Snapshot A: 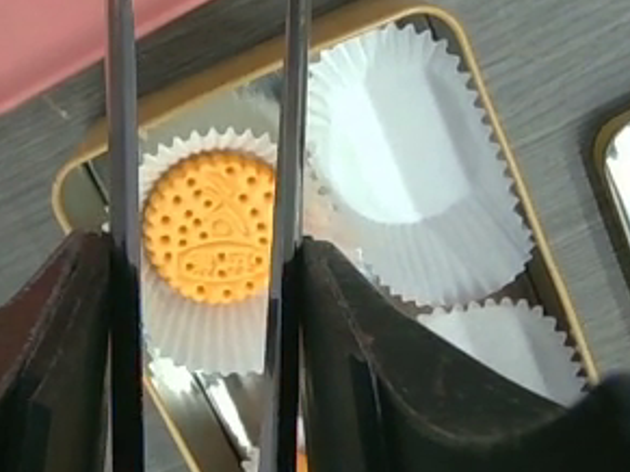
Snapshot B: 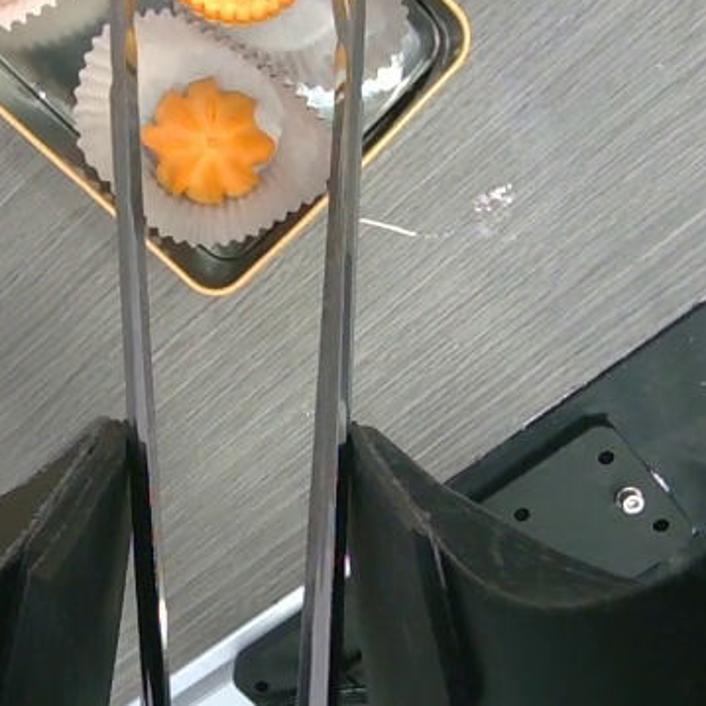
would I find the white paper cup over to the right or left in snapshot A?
Right
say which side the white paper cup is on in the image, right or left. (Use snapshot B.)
Left
